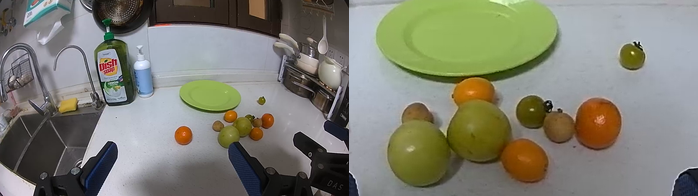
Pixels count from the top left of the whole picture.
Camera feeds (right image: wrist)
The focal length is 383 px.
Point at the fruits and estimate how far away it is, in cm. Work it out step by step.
Pixel: (480, 129)
Edge pixels: (459, 104), (497, 159)
Size in the image = √((497 - 459)² + (159 - 104)²) = 67 px
Physical size ≈ 5.0 cm
Depth = focal length · physical size / size in the image = 383 · 5.0 / 67 = 28.6 cm
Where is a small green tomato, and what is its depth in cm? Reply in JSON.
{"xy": [632, 55], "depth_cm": 40.4}
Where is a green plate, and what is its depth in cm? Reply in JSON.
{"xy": [466, 33], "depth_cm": 46.6}
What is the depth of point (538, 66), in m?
0.418
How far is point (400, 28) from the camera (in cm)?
45.7
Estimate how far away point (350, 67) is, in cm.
41.0
